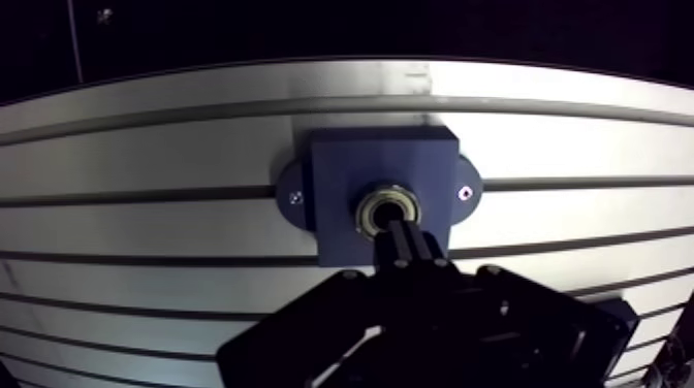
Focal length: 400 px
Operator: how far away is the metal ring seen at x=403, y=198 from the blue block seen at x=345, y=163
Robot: 3.4 cm.
